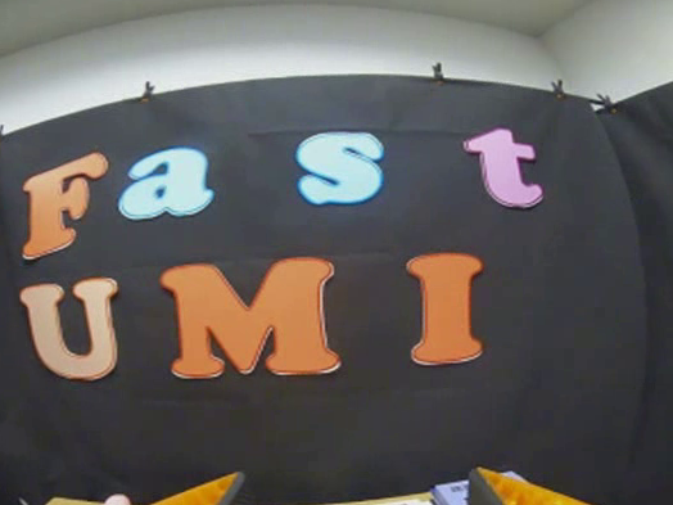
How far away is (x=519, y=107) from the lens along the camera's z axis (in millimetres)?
973

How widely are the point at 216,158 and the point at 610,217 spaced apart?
3.153 ft

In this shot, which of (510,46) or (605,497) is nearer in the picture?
(605,497)

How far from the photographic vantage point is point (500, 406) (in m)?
0.843

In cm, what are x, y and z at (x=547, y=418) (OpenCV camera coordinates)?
(50.8, 43.4, 83.8)

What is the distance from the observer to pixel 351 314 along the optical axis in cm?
84.4

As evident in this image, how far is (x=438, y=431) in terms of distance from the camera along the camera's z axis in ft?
2.706

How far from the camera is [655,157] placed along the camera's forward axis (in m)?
0.831

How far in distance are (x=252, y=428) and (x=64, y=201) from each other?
743 mm

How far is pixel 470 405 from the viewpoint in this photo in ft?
2.750

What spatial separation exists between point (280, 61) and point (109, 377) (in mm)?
1277

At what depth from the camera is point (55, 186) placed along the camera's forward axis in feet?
2.775

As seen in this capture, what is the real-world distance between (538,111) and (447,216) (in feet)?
1.533

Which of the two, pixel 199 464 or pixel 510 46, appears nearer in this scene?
pixel 199 464

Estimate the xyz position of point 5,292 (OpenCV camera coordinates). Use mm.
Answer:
(-809, 55, 796)

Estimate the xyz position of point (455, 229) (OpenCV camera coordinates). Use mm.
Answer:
(255, -64, 892)

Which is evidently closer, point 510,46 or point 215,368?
point 215,368

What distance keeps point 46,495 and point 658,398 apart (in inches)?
63.03

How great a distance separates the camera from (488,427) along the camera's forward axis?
834mm

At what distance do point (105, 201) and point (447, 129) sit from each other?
31.21 inches

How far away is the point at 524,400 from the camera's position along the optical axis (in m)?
0.849
